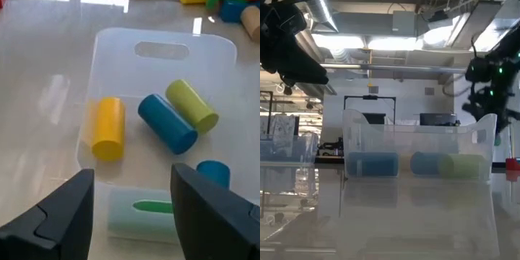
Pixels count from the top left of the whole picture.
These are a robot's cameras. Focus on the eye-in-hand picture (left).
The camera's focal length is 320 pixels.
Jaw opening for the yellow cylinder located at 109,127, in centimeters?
3 cm
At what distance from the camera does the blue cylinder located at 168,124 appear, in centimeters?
30 cm
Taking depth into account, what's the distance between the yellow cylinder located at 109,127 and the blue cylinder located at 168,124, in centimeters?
6 cm
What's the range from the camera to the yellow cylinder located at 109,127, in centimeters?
29 cm
